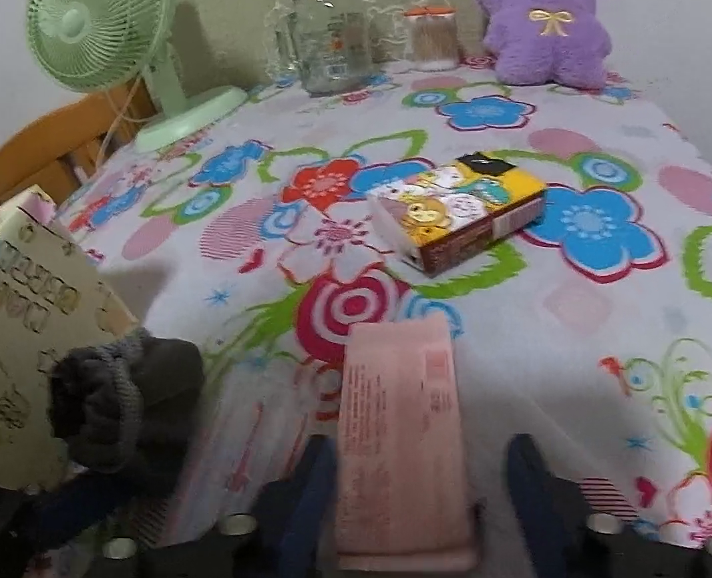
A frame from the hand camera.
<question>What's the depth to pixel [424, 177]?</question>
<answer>Along the camera's viewing axis, pixel [424, 177] is 19.8 cm out.</answer>
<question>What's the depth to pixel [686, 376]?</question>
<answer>Along the camera's viewing axis, pixel [686, 376] is 11.3 cm out.</answer>
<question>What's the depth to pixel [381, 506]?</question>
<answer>Along the camera's viewing axis, pixel [381, 506] is 10.7 cm out.</answer>
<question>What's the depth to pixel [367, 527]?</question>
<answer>Along the camera's viewing axis, pixel [367, 527] is 10.4 cm out.</answer>
